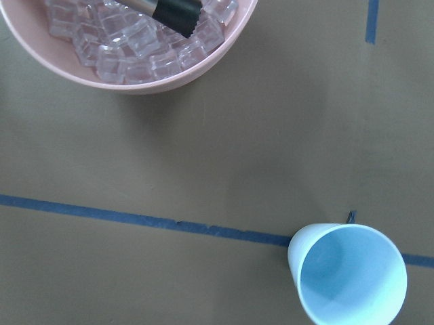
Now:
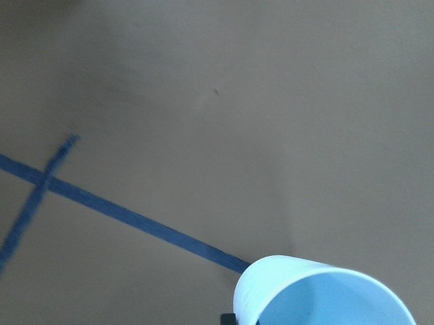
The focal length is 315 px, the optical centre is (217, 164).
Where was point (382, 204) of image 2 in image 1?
out of view
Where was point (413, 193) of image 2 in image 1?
out of view
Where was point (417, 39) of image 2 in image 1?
out of view
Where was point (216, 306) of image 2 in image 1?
out of view
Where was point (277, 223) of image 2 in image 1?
out of view
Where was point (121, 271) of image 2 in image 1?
out of view
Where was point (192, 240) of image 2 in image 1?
out of view
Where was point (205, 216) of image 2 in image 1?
out of view
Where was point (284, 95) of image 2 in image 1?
out of view
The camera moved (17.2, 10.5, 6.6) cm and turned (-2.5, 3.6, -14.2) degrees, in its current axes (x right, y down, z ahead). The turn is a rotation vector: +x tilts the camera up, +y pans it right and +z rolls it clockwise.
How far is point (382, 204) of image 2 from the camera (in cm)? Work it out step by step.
Same point in image 1: out of view, so can't triangulate
Depth: about 24.0 cm
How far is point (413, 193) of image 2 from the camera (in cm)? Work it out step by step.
Same point in image 1: out of view, so can't triangulate
Depth: about 24.3 cm
